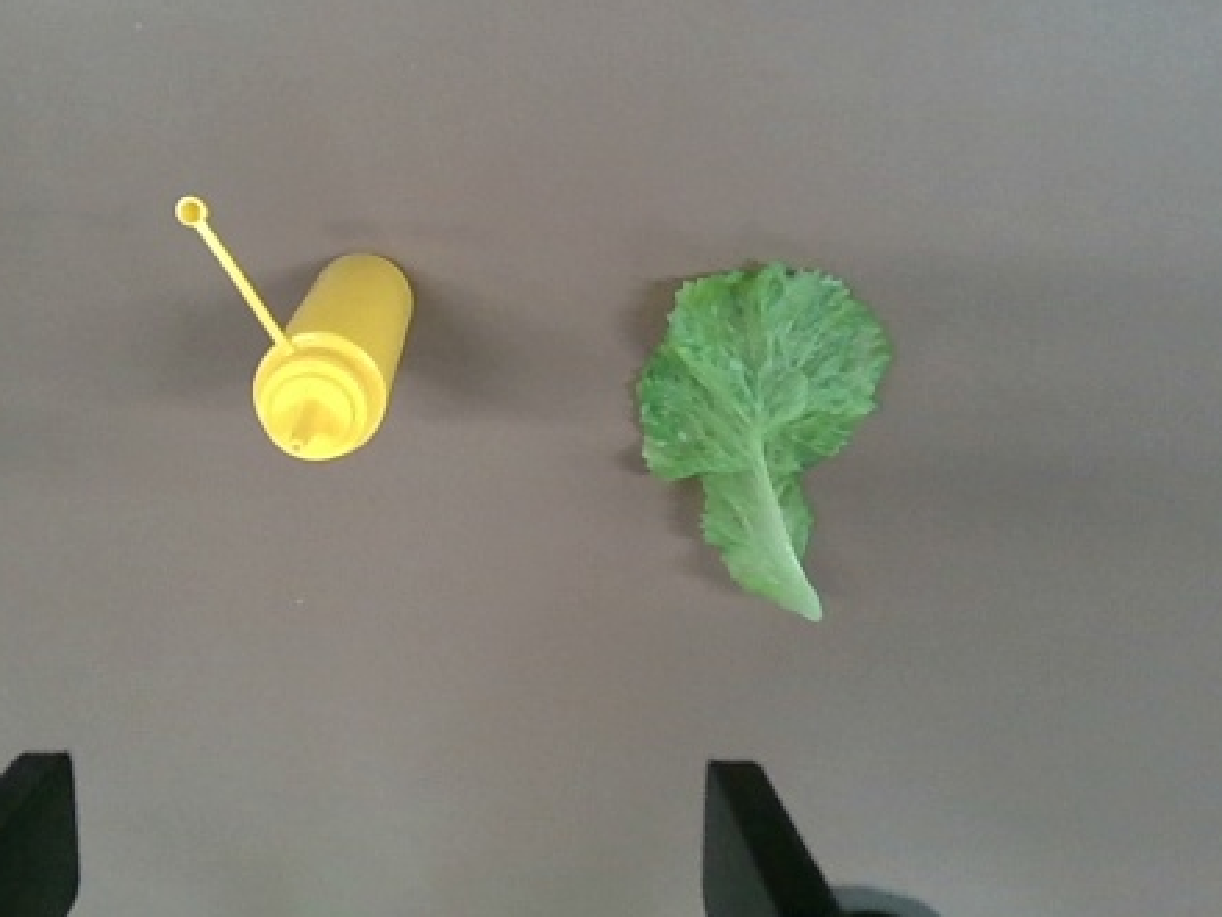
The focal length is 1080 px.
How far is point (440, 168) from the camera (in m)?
0.493
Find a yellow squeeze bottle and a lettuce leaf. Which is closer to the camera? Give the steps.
Yellow squeeze bottle: at (326, 376), depth ≈ 37.0 cm
Lettuce leaf: at (756, 387), depth ≈ 50.1 cm
Depths: 37.0 < 50.1
Answer: yellow squeeze bottle
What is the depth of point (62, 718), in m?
0.593
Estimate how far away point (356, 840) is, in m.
0.617
